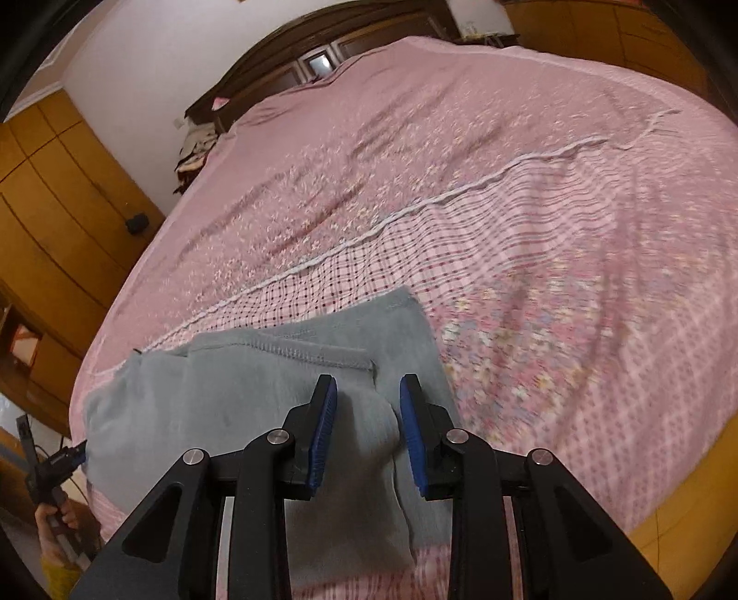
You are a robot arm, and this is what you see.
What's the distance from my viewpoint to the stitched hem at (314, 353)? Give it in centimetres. It's roughly 15.1 cm from the lens.
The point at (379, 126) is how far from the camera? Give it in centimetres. That's 31.8 cm.
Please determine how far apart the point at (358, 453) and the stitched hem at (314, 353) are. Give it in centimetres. Just about 5.9 cm.
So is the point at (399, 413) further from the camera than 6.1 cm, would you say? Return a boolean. true
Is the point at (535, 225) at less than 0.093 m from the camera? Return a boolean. false
